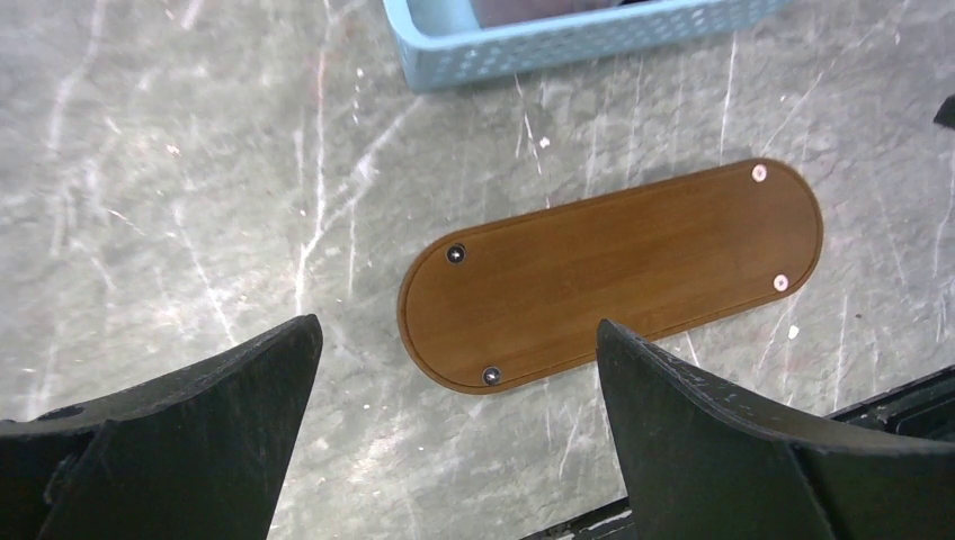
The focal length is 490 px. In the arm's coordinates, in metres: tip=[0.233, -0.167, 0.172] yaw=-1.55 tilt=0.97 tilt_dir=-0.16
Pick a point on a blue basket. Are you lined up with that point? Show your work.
Blue basket: at (455, 53)
Spot straight below the gripper: (407, 316)
Error right in the picture ≈ 0.018 m
Error up in the picture ≈ 0.139 m
Picture right, in the arm's axes = (cos(yaw), sin(yaw)) = (cos(-1.55), sin(-1.55)) = (0.021, -1.000)
Picture up, in the arm's axes = (-sin(yaw), cos(yaw)) = (1.000, 0.021)
Move = error right · picture right + error up · picture up = 0.018 · (0.021, -1.000) + 0.139 · (1.000, 0.021) = (0.139, -0.015) m
Goal = tip + move = (0.233, -0.167) + (0.139, -0.015) = (0.372, -0.182) m
Distance to move = √(0.139² + (-0.015)²) = 0.140 m
Lined up (within 0.02 m)? 0.140 ≥ 0.02, so no
